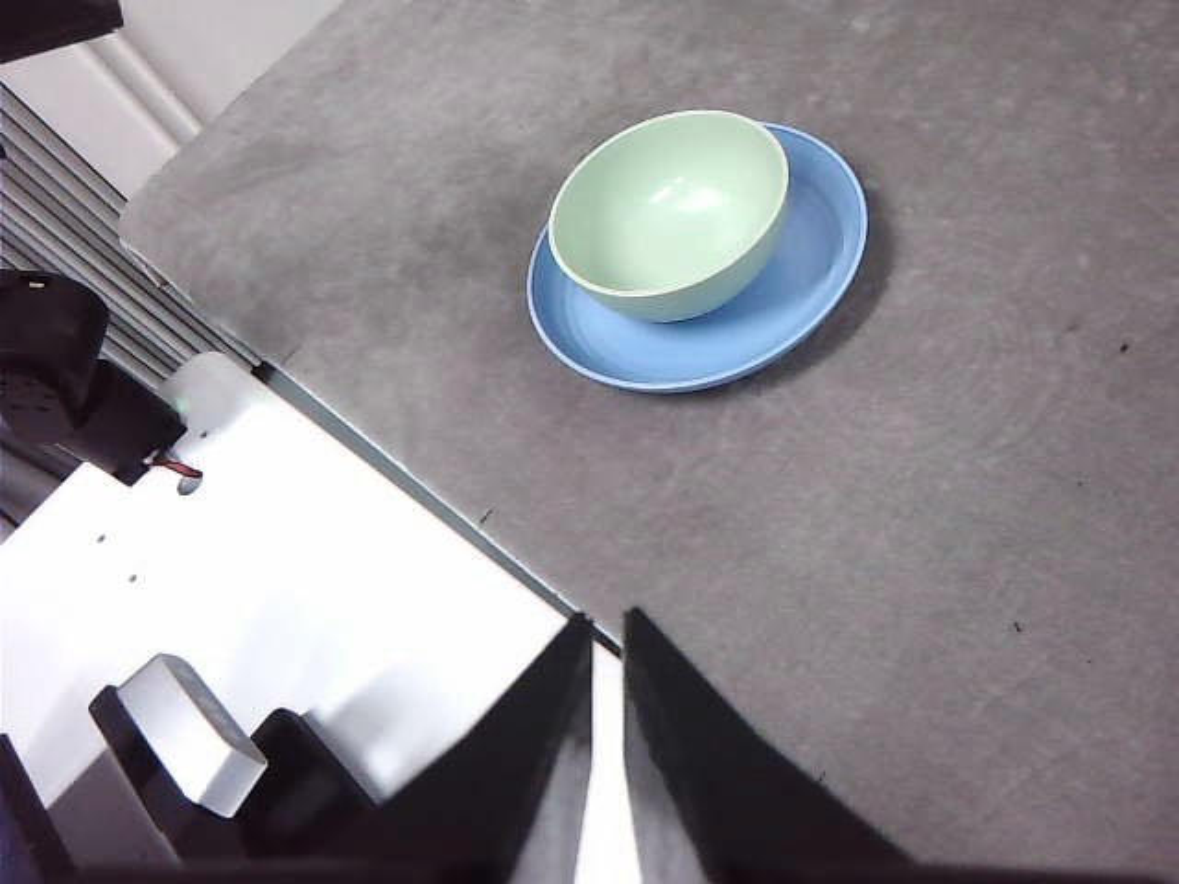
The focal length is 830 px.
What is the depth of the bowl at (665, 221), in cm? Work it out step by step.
Real span ~ 13.3 cm
Opposite edges: (602, 301), (747, 120)
Apparent span = sqrt((747 - 602)**2 + (301 - 120)**2) = 232 px
Depth = focal length * real span / apparent span = 830 * 13.3 / 232 = 47.6 cm
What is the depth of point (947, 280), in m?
0.437
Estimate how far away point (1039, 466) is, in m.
0.375
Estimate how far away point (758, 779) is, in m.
0.077
